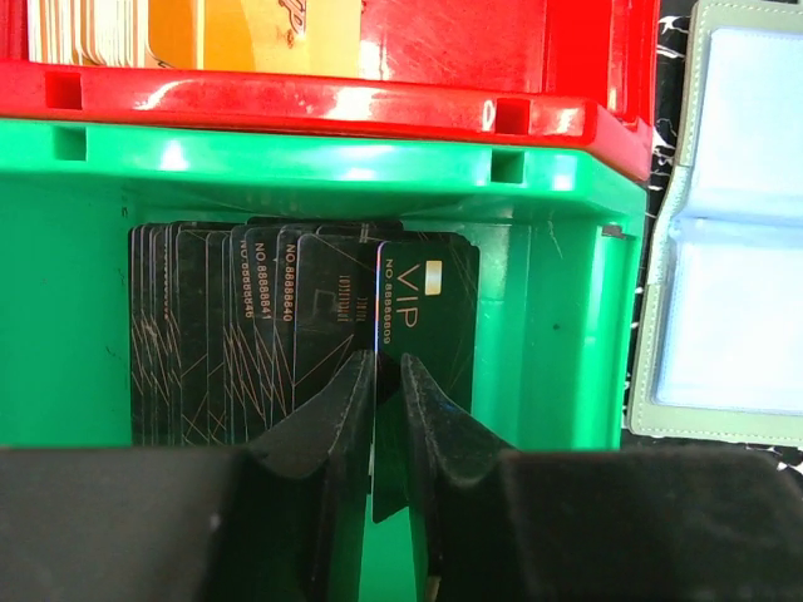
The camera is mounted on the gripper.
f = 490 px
Prompt: how far forward must the claw go to be level with the black credit card seen at (428, 279)
Answer in a sentence.
Response: The axial distance from the jaws to the black credit card seen at (428, 279) is 27 mm.

Prompt: how far forward must the claw go to be level with the green bin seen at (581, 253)
Answer in a sentence.
Response: Projected onto the approach axis, the distance from the fingertips to the green bin comes to 22 mm.

Prompt: How far ahead of the fingertips is the card holder seen at (718, 375), measured along the gripper's pointing direction? Answer in a sentence.
Response: Moving straight along its axis, the tool tip reaches the level of the card holder seen at (718, 375) after 16 mm.

Prompt: How far must I translate sideways so my jaws align with the card holder seen at (718, 375)? Answer in a sentence.
Response: Relative to the jaws, the side-to-side position of the card holder seen at (718, 375) is 125 mm to the right.

Prompt: Lateral offset, tool tip to the black credit card seen at (428, 279)? Answer in a sentence.
Response: Seen from the wrist camera, the black credit card seen at (428, 279) is offset from the fingertips by 13 mm to the right.

